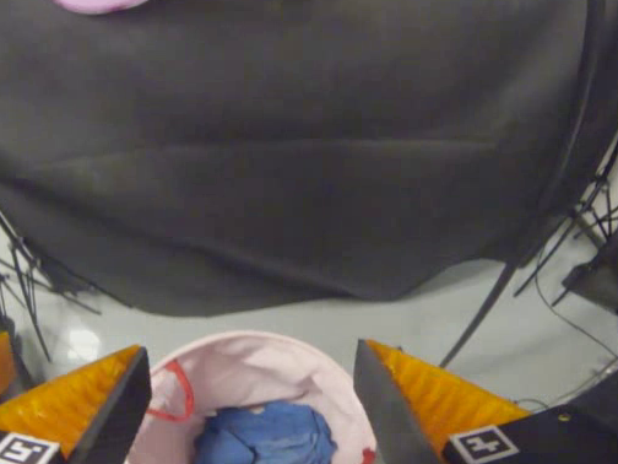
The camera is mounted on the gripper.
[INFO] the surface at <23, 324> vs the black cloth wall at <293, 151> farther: the surface at <23, 324>
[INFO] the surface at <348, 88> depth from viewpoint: 59.4 centimetres
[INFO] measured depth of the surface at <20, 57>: 46.4 centimetres
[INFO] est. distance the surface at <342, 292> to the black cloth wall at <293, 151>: 55.0 centimetres
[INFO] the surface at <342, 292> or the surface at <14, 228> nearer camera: the surface at <14, 228>
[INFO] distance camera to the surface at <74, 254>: 79.8 centimetres
